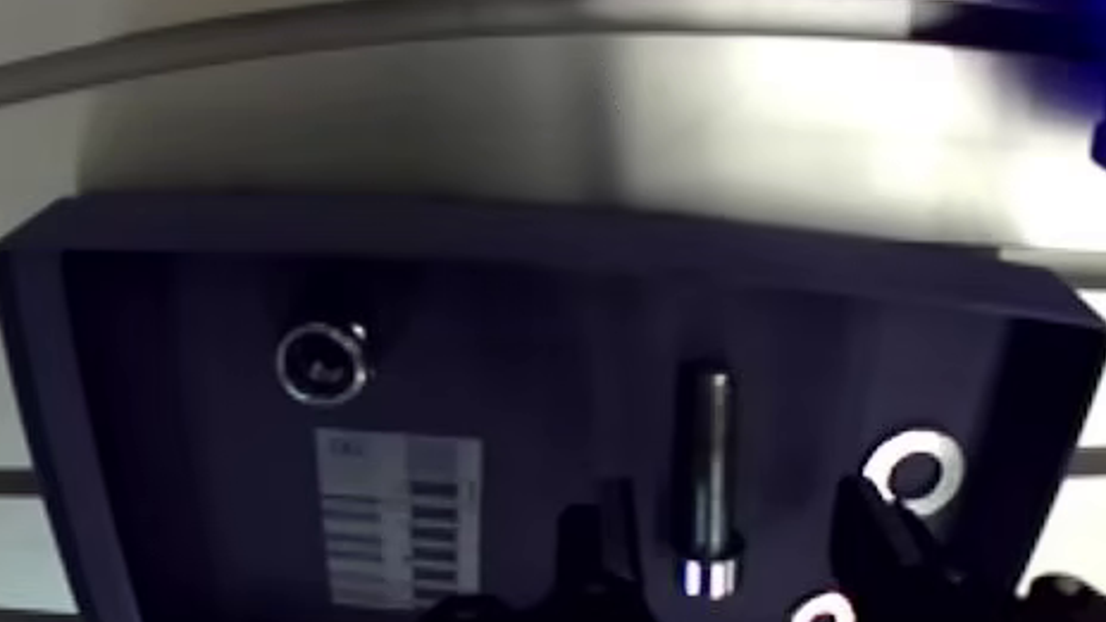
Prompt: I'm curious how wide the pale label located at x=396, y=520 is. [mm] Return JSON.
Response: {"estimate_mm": 36}

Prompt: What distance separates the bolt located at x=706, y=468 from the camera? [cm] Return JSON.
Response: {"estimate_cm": 18.1}

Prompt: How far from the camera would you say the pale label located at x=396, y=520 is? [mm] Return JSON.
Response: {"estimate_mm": 201}

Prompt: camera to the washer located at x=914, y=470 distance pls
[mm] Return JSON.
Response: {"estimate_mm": 192}

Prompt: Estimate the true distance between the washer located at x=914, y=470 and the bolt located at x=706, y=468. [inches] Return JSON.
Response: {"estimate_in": 1.9}

